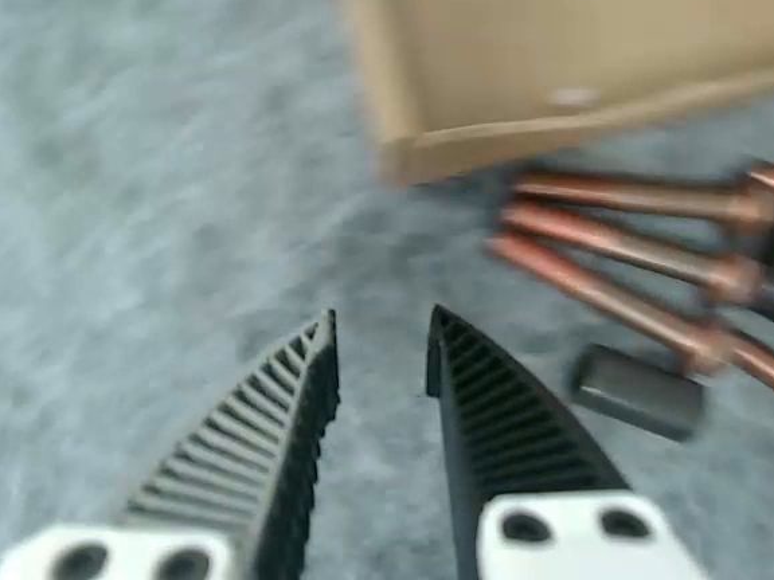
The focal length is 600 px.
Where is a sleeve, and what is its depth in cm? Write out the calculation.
Location: (638, 394)
Edges: (626, 422), (649, 363)
Span in pixels = sqrt((649 - 626)^2 + (422 - 363)^2) = 63 px
Physical span: about 1.7 cm
Depth = focal length * physical span / span in pixels = 600 * 1.7 / 63 = 16.2 cm
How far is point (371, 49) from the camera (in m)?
0.141
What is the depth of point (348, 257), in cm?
18.0
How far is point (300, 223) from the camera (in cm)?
18.0
